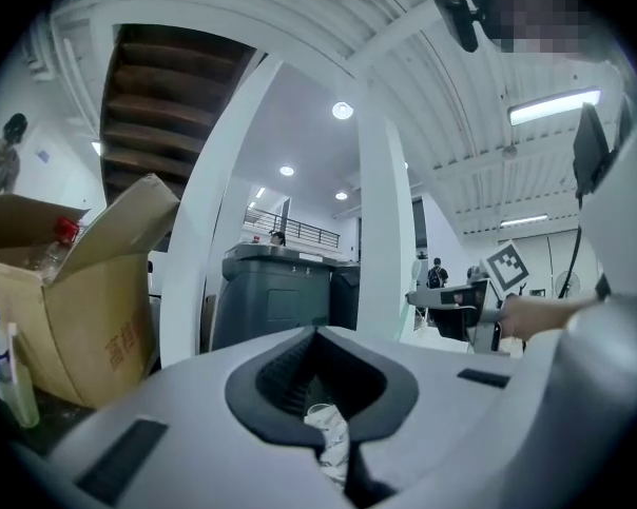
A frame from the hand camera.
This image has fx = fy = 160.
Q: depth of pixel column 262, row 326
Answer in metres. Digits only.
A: 0.586
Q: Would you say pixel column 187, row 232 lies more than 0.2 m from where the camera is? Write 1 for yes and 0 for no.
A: 1
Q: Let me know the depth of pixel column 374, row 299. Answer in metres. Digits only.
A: 0.765
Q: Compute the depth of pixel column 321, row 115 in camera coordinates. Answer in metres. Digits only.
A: 3.586
